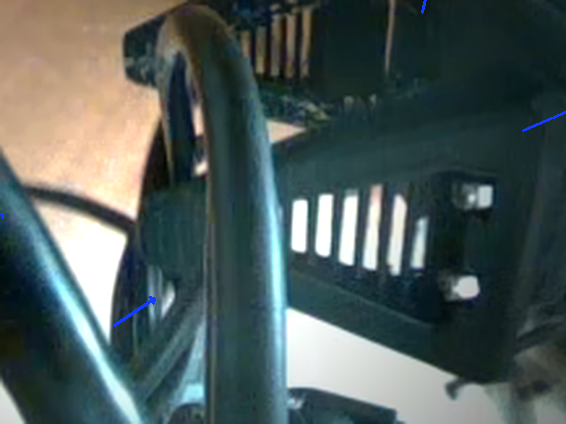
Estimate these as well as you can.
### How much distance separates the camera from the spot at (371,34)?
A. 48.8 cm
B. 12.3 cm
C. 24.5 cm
C

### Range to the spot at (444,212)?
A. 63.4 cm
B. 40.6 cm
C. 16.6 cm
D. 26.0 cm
C

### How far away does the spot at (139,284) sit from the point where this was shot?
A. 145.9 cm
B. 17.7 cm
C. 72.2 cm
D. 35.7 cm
B

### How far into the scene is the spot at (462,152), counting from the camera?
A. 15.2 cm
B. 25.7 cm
A

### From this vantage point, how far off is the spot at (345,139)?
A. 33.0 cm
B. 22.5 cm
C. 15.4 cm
C

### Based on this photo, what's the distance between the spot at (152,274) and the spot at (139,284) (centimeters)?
0.8 cm

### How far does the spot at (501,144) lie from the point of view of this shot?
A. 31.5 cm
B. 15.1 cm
B

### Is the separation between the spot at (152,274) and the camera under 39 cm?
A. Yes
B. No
A

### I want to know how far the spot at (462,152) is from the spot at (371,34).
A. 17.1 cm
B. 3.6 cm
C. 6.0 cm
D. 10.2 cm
D

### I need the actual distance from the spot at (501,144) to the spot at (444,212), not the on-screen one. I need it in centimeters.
2.1 cm

